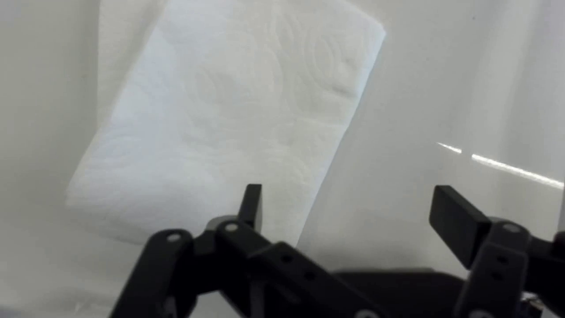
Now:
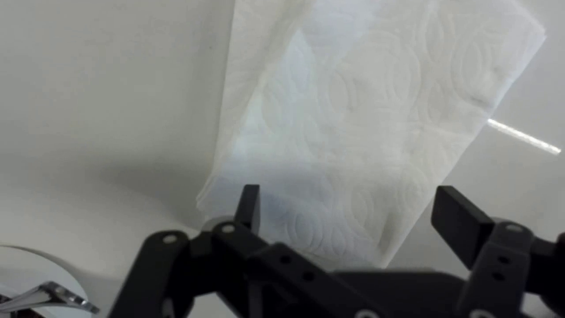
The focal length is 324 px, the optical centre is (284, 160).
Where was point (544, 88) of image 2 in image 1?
[397, 76]
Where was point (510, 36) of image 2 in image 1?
[353, 30]
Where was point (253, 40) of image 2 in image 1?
[121, 44]
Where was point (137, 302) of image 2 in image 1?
on the gripper
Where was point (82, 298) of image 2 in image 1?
out of view
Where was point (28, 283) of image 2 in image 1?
out of view
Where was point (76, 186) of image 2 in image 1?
out of view
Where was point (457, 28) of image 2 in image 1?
[303, 25]
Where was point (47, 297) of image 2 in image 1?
out of view
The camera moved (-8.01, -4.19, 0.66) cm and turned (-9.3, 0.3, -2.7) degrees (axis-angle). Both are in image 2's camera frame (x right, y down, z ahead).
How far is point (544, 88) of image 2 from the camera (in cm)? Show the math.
In image 1: (397, 76)
Lens distortion: small
With the camera's turn undone = (397, 76) rotated by (9.3, -0.3, 2.7) degrees = (407, 23)
Shift in x = 407 - 544 = -137 px
Pixels from centre = 407 - 284 = 123 px
Depth = (focal length * move right - pixels from centre * move ahead) / shift = (324 * (-8.01) - 123 * 0.66) / (-137) = (-2595.24 - 81.18) / (-137) = -2676.42 / (-137) = 19.5 cm
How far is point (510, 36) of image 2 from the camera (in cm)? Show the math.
In image 1: (353, 30)
Lens distortion: small
With the camera's turn undone = (353, 30) rotated by (9.3, -0.3, 2.7) degrees = (365, -32)
Shift in x = 365 - 510 = -145 px
Pixels from centre = 365 - 284 = 81 px
Depth = (focal length * move right - pixels from centre * move ahead) / shift = (324 * (-8.01) - 81 * 0.66) / (-145) = (-2595.24 - 53.46) / (-145) = -2648.7 / (-145) = 18.3 cm
